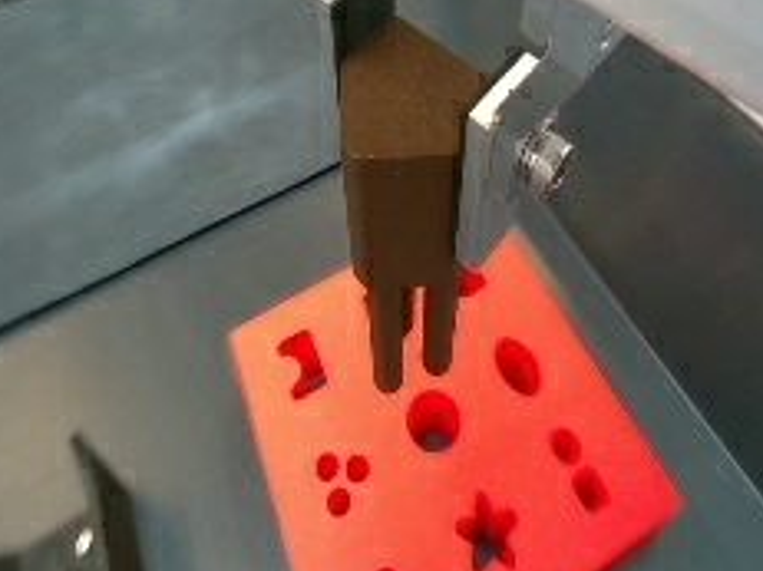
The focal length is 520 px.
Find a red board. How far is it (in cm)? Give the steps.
Location: (523, 457)
Edge pixels: (284, 546), (587, 357)
Size in the image = sqrt((587 - 284)**2 + (546 - 357)**2) = 357 px
True size ~ 22.7 cm
Distance from the camera = focal length * true size / size in the image = 520 * 22.7 / 357 = 33.1 cm
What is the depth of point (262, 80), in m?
0.515
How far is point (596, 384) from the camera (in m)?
0.358
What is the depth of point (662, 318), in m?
0.409
